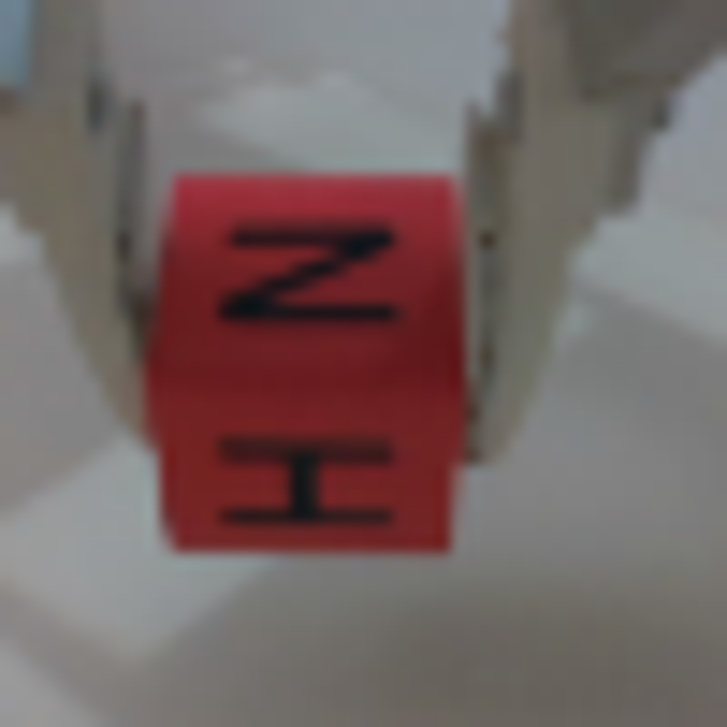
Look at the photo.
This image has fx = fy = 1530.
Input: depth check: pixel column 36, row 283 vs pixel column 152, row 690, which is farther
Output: pixel column 36, row 283
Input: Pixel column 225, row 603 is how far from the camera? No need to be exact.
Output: 27 cm
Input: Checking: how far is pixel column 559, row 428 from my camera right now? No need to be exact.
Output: 31 cm
